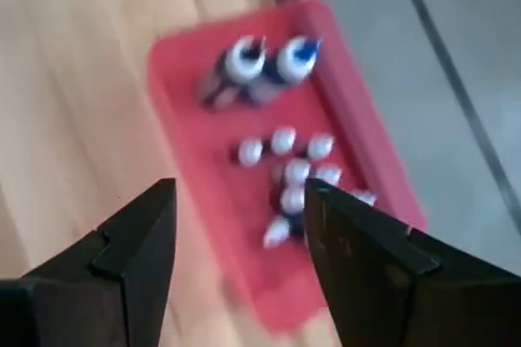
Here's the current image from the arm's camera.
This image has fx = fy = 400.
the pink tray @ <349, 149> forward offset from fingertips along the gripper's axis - 11 inches
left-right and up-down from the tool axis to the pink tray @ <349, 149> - right 5 inches / down 5 inches
